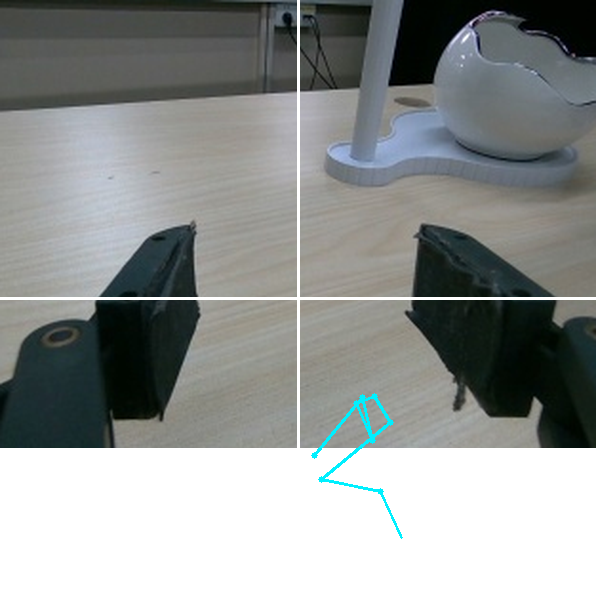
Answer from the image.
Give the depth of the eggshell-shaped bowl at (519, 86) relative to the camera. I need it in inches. 12.1
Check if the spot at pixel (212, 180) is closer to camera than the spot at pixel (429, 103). yep
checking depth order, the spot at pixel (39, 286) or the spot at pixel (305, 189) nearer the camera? spot at pixel (39, 286)
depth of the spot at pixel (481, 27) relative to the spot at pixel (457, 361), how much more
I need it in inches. 10.7
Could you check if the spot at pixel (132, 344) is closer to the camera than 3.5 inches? yep
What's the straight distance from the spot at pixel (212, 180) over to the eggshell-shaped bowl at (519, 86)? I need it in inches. 9.2
